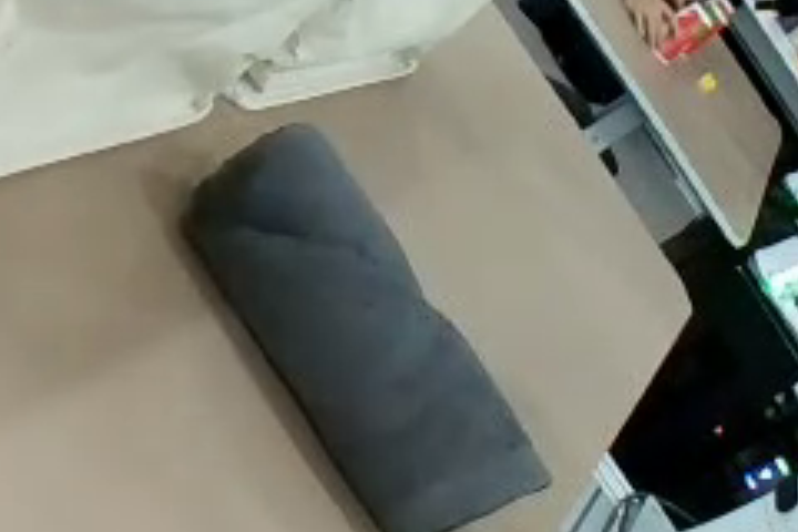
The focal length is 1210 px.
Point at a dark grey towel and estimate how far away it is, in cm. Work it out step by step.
Position in the image: (384, 374)
Opposite edges: (238, 158), (477, 518)
Size in the image = sqrt((477 - 238)^2 + (518 - 158)^2) = 432 px
True size ≈ 20.3 cm
Depth = focal length * true size / size in the image = 1210 * 20.3 / 432 = 56.9 cm
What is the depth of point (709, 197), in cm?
211.2
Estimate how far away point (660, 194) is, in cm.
234.3
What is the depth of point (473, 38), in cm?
108.7
